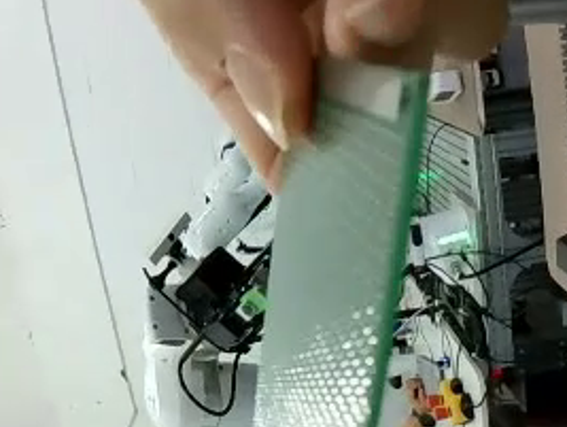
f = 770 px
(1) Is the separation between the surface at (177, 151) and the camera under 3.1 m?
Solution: No
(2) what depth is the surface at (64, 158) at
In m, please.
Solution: 4.579 m
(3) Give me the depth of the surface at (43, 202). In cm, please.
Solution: 465.6 cm
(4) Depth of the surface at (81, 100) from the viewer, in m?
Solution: 4.472 m
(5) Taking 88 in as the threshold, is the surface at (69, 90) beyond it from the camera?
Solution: Yes
